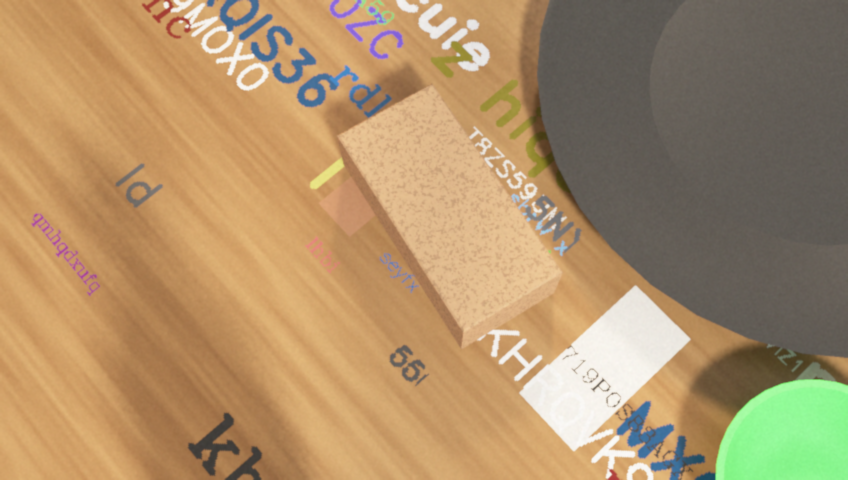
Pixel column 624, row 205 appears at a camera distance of 41.8 cm.
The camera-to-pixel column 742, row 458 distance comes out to 38.8 cm.
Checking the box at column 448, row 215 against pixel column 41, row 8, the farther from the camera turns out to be pixel column 41, row 8.
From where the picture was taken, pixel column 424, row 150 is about 40.8 cm away.
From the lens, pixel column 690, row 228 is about 42.0 cm away.
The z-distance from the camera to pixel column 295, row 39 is 46.4 cm.
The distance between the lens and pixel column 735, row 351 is 41.2 cm.
